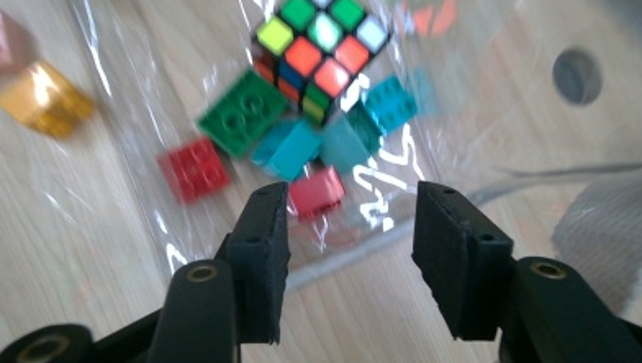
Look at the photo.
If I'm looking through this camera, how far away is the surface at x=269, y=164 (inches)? 8.0 in.
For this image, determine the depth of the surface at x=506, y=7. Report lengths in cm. 28.9 cm.
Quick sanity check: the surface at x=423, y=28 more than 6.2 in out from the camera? Yes.
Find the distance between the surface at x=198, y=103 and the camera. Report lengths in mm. 230 mm.
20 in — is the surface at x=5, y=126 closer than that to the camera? Yes.
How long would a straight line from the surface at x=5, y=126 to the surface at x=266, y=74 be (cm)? 15.4 cm.
